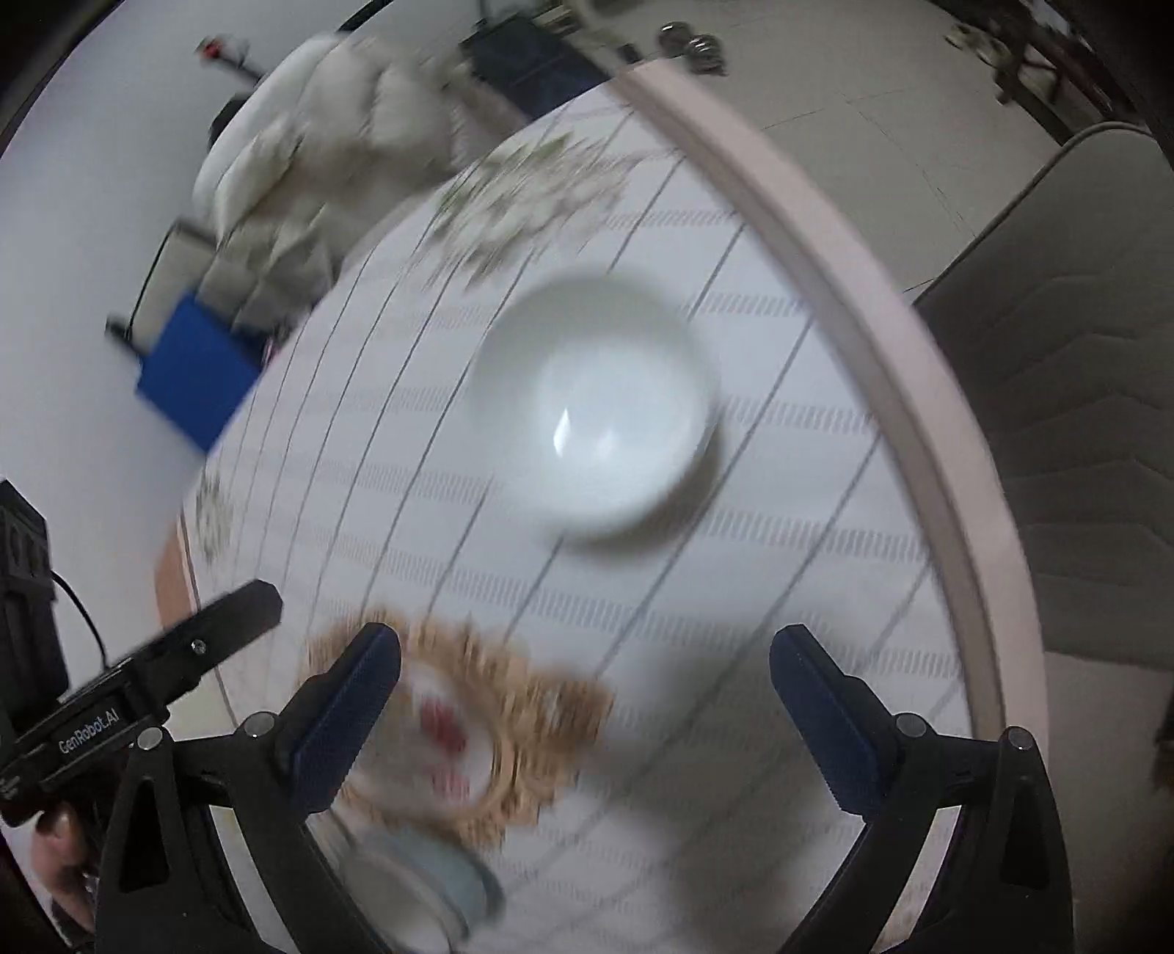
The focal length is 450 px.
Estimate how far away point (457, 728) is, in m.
0.283
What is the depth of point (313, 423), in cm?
34.5
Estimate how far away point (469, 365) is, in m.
0.277
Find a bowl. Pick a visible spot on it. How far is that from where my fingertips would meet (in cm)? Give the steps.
Where the fingertips would meet: at (588, 623), depth ≈ 12.9 cm
Bowl: at (593, 385), depth ≈ 24.4 cm
Forward = object depth - fingertip depth = 24.4 - 12.9 = 11.5 cm
Right of the fingertips ≈ 0.4 cm
Down from the fingertips ≈ -9.9 cm
Total distance = sqrt(forward^2 + right^2 + down^2) = sqrt(11.5^2 + 0.4^2 + (-9.9)^2) = 15.2 cm
